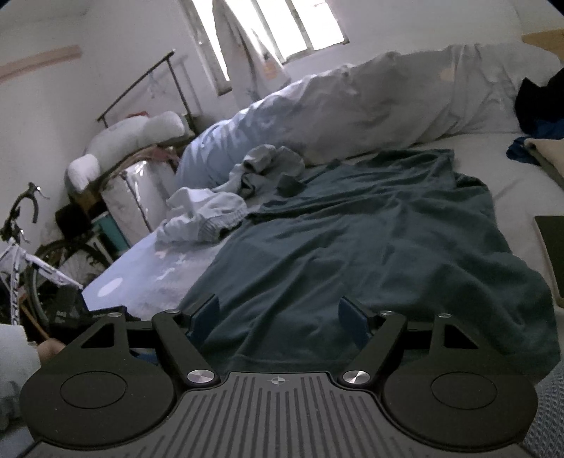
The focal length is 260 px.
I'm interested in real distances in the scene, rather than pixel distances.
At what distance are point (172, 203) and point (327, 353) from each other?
0.648 meters

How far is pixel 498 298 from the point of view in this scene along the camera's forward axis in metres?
0.180

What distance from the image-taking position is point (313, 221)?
0.453 meters

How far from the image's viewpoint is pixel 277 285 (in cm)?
33.1

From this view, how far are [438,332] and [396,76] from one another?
845mm

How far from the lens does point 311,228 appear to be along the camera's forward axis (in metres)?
0.442

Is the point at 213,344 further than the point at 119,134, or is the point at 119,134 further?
the point at 119,134

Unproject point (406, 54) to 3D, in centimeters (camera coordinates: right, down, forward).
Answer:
(41.8, -60.5, 64.2)

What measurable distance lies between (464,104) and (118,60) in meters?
2.308

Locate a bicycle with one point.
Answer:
(28, 261)

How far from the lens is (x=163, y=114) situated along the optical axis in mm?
1192

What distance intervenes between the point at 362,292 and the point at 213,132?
0.963m

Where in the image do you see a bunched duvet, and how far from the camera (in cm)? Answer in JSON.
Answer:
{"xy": [388, 102], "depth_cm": 67.1}

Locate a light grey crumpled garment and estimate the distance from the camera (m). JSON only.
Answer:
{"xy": [212, 215], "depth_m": 0.582}

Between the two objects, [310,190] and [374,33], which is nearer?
[310,190]

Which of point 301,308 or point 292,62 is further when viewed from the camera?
point 292,62

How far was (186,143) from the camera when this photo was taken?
137.4 cm

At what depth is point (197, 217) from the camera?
1.863 ft

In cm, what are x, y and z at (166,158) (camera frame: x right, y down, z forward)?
(-60.8, -42.6, 128.4)

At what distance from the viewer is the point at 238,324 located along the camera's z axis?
0.973ft
